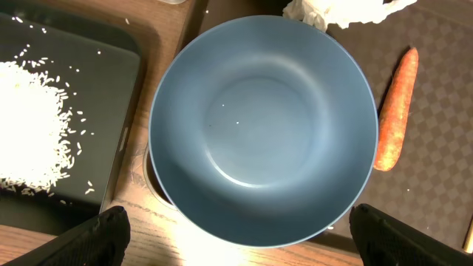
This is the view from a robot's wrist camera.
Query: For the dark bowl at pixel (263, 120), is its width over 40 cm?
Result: no
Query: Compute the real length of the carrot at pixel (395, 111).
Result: About 12.8 cm, I think.
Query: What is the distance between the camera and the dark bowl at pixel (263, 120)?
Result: I'd estimate 25.2 cm.
